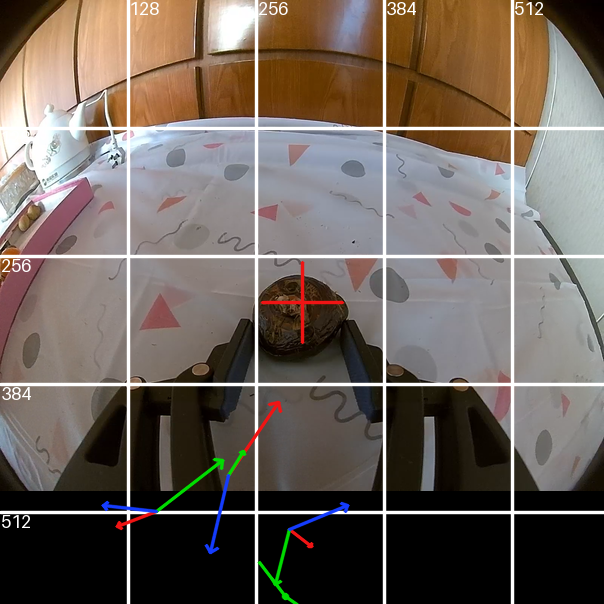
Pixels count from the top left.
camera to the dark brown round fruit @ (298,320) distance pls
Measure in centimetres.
10.3 cm, roughly.
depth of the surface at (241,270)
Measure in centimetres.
15.1 cm.
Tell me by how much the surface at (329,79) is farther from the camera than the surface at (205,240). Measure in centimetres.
Around 13.5 cm deeper.
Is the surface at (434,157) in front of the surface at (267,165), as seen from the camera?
no
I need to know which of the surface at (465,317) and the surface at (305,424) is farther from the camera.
The more distant is the surface at (465,317).
